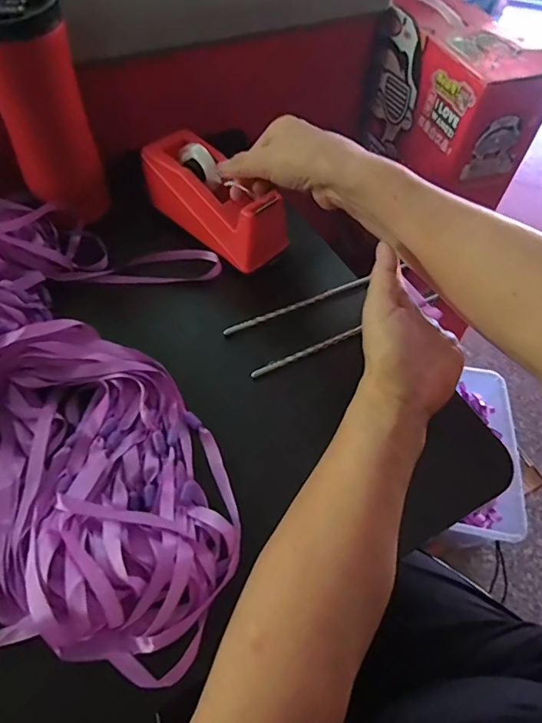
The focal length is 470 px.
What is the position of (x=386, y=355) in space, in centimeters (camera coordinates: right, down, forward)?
(7.7, -0.4, 31.5)

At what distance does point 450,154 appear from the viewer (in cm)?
53.6

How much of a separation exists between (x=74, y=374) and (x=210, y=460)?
0.124m

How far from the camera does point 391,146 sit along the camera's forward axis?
640 mm

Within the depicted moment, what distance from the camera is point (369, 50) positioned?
23.74 inches

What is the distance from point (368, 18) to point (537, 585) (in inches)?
44.39

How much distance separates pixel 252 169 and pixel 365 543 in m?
0.300

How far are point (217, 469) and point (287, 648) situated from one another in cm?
13.0

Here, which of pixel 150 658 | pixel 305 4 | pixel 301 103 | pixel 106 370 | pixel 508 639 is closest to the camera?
pixel 150 658

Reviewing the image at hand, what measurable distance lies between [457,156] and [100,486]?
503mm

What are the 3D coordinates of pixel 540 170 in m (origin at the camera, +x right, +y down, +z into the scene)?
(1.164, -0.825, 2.043)

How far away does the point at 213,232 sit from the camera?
442 mm

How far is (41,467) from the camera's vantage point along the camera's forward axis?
1.038 feet

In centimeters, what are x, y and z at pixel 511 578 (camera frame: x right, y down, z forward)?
(53.4, 48.1, 104.8)

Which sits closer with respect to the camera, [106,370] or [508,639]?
[106,370]

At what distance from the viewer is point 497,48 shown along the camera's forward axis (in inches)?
20.00

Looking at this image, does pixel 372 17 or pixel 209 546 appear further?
pixel 372 17

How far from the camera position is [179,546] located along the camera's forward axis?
28.2cm

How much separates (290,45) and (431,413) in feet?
1.691

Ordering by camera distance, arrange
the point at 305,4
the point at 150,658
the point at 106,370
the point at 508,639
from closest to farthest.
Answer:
the point at 150,658
the point at 106,370
the point at 508,639
the point at 305,4

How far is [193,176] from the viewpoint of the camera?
1.426 feet

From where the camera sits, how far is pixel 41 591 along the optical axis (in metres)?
0.252
